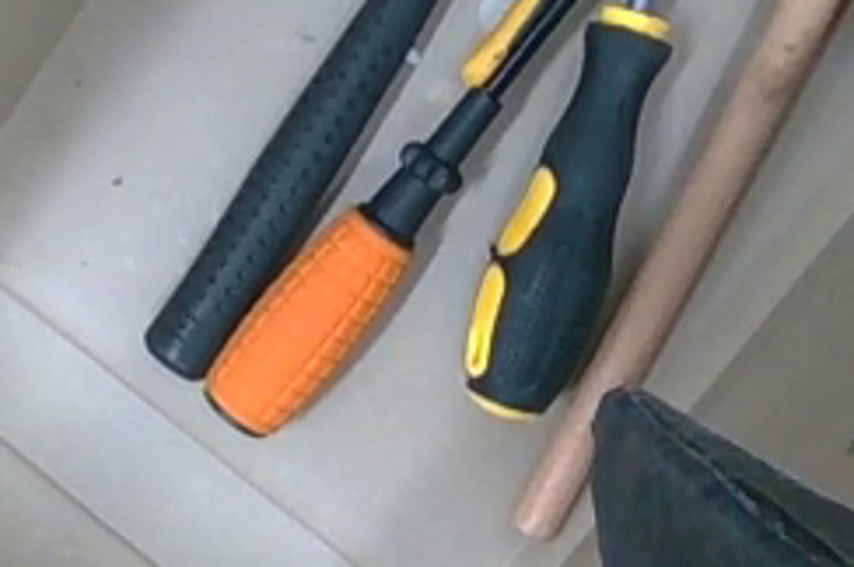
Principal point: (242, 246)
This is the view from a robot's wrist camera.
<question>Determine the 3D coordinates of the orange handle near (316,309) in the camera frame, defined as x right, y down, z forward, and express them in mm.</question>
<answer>(19, 16, 343)</answer>
